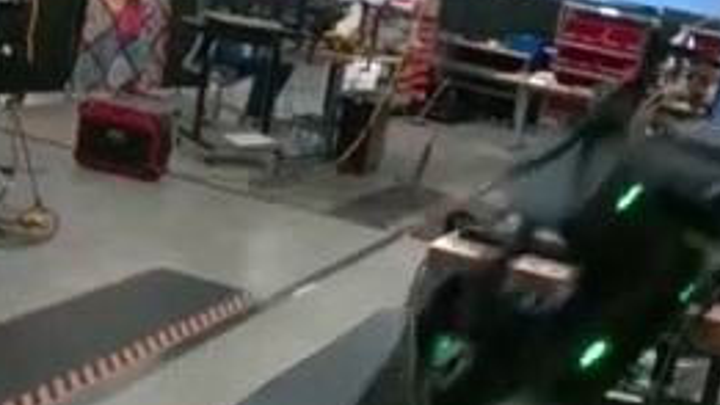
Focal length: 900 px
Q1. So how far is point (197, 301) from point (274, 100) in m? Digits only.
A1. 2.45

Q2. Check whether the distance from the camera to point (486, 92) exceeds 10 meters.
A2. No

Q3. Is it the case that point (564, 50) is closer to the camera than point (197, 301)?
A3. No

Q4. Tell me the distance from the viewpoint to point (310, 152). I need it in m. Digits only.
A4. 6.01

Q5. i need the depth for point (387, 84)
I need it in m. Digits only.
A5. 5.81

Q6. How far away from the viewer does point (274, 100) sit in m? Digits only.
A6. 5.89

